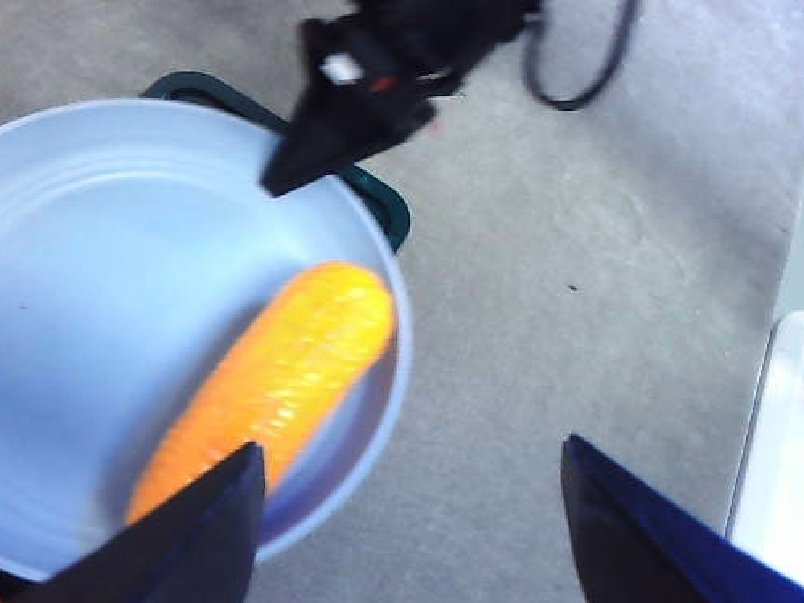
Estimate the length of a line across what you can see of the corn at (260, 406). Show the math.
Actual span ~ 4.8 cm
Edges: (215, 369), (306, 443)
Apparent span = sqrt((306 - 215)**2 + (443 - 369)**2) = 117 px
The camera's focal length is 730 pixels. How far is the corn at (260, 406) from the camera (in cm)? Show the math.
Depth = focal length * actual span / apparent span = 730 * 4.8 / 117 = 29.9 cm
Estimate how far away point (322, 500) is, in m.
0.302
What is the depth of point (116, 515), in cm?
29.0
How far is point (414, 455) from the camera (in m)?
0.366
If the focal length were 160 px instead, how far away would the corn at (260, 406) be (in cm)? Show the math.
Depth = focal length * actual span / apparent span = 160 * 4.8 / 117 = 6.6 cm
